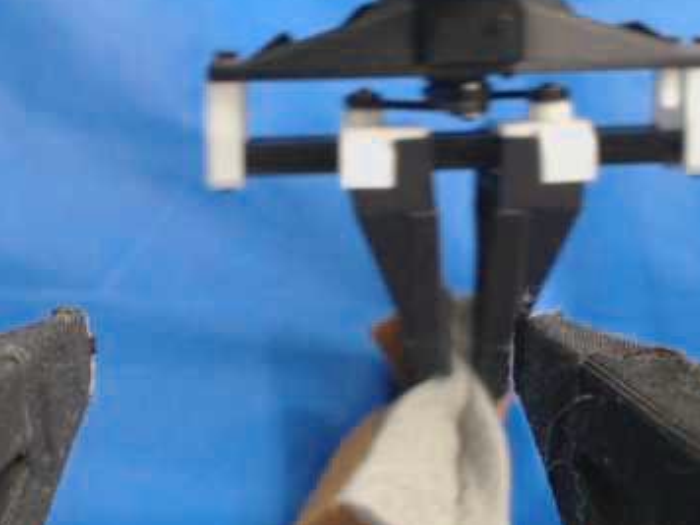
What distance is point [541, 122] from the camera at (meters)? Leave out the unit.
Answer: 0.327
Which is closest to the camera between point [614, 61] and point [75, 254]?
Answer: point [614, 61]
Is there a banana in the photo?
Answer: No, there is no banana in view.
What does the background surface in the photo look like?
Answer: It is a bright blue surface that looks like smooth cloth or sheeting.
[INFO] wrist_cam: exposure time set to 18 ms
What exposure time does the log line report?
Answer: 18 ms
Find the depth of the spot at [429, 488]. [meters] Leave out the unit.
Answer: 0.324
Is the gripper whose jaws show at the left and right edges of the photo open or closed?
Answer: It is open.
